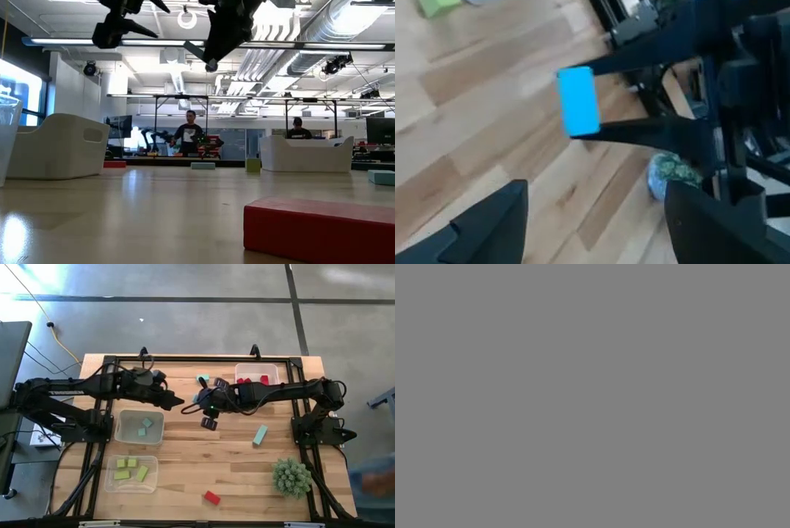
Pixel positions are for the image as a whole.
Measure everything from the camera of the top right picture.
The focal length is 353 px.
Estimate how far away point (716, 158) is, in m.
0.191
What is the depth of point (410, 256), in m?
0.061
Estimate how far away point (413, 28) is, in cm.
37.2
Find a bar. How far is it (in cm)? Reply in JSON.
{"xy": [578, 101], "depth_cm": 15.8}
